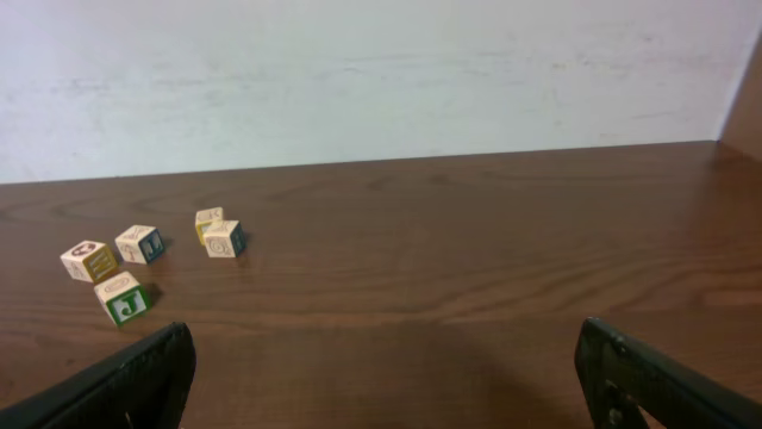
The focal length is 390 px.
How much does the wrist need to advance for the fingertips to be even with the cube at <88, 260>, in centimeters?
Looks like 25.0 centimeters.
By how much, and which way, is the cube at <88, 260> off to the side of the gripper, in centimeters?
It's 28.7 centimeters left.
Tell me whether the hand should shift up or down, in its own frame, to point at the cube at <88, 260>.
Move down.
